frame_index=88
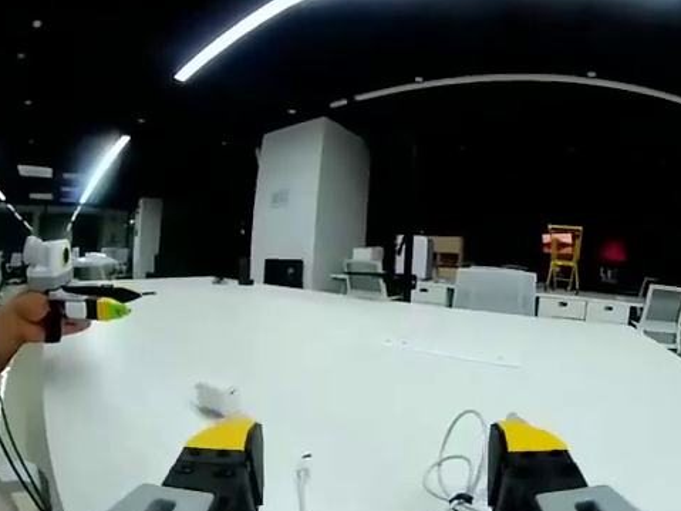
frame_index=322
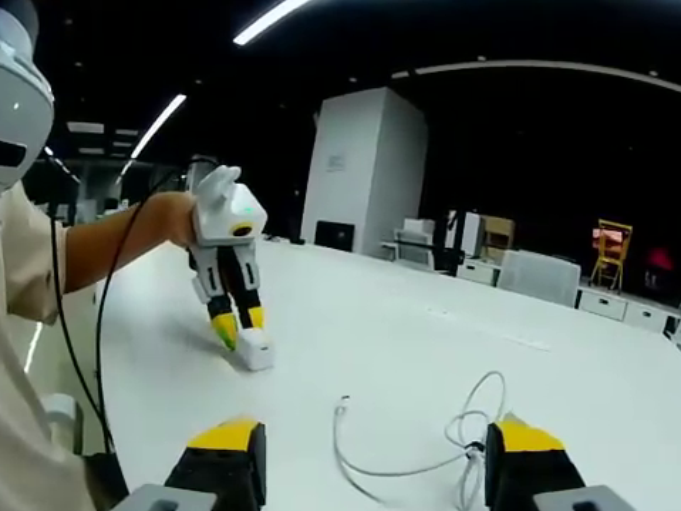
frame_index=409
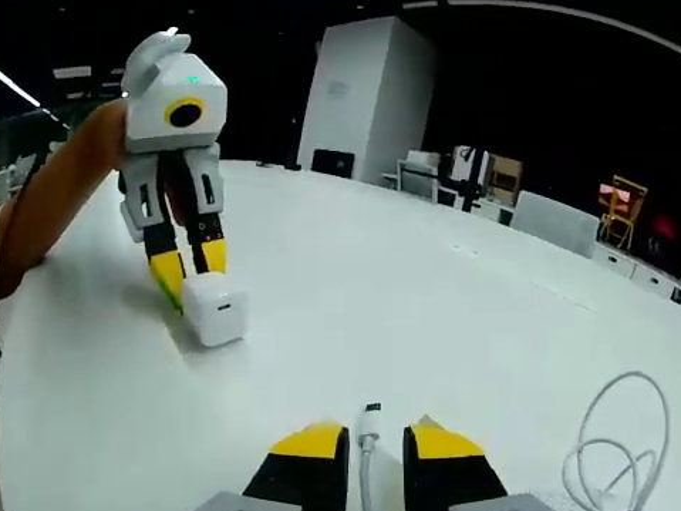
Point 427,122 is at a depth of 335cm.
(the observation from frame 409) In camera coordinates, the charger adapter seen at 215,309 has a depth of 16cm.
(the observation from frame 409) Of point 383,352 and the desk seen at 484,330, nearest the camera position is point 383,352.
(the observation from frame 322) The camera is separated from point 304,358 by 34cm.
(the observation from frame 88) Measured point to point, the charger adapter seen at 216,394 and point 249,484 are 24cm apart.
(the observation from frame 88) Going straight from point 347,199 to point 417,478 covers 348cm.
